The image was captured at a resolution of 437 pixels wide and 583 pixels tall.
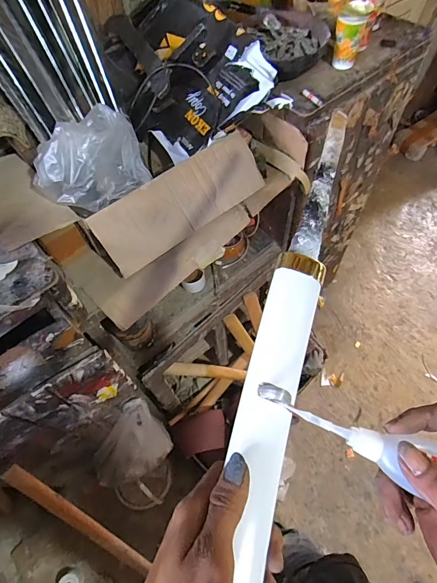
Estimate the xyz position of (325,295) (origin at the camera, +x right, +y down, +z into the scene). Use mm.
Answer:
(495, 18, 1611)

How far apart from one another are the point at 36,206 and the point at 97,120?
0.167 metres

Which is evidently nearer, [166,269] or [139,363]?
[166,269]

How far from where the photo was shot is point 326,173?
1.169 ft

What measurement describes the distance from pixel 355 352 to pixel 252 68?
1192 mm

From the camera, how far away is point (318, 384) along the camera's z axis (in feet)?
4.548

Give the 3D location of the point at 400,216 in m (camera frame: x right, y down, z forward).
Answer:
(0.956, -0.394, 1.826)

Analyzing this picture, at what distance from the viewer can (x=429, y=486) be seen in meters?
0.199

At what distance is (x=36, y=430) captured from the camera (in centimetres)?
66.5

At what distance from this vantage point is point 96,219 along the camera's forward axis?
55.5 cm

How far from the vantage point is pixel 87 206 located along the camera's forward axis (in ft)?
1.766

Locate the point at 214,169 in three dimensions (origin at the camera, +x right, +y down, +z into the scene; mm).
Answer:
(-6, -221, 630)

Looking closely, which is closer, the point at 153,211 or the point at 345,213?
the point at 153,211

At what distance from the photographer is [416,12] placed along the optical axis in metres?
1.463

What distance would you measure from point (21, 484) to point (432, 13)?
2.201 meters

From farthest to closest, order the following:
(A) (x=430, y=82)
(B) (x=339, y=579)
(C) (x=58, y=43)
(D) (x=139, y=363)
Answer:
(A) (x=430, y=82)
(D) (x=139, y=363)
(C) (x=58, y=43)
(B) (x=339, y=579)

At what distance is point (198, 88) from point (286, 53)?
184 millimetres

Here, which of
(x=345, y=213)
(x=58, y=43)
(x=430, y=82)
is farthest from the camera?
(x=430, y=82)

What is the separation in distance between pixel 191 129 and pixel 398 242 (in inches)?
56.20

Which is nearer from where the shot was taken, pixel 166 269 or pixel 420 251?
pixel 166 269

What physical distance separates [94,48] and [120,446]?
2.955 ft

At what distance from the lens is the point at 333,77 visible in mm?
682

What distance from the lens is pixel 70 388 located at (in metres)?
0.621
